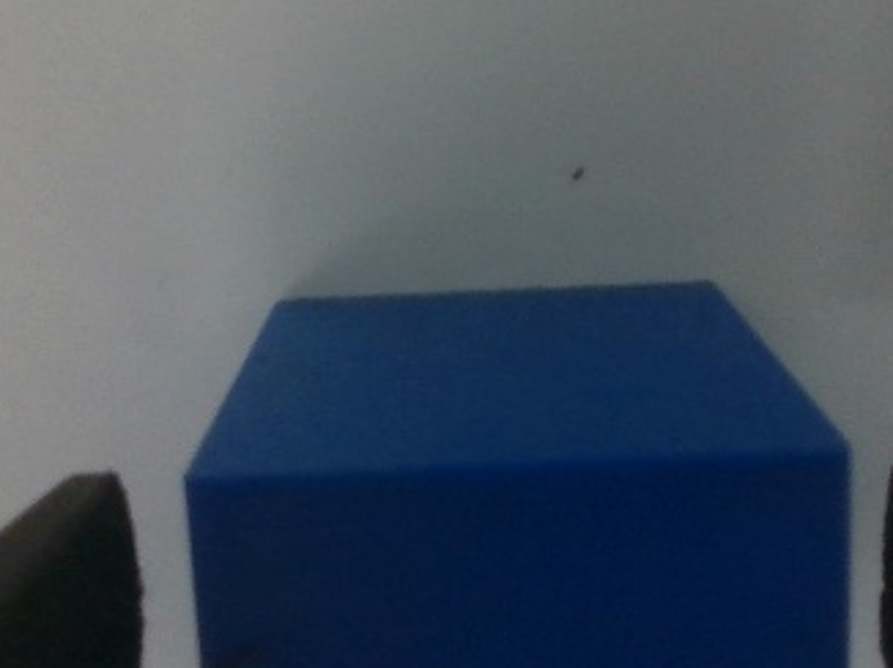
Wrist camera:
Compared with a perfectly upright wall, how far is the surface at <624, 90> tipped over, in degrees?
90

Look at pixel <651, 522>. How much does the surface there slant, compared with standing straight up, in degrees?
80

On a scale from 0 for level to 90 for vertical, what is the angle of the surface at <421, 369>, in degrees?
87

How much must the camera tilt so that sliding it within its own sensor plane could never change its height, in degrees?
14

